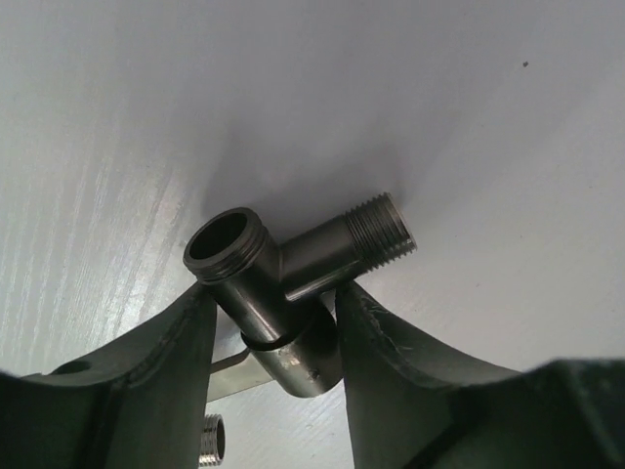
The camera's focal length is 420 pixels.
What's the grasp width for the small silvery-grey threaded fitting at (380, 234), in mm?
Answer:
16
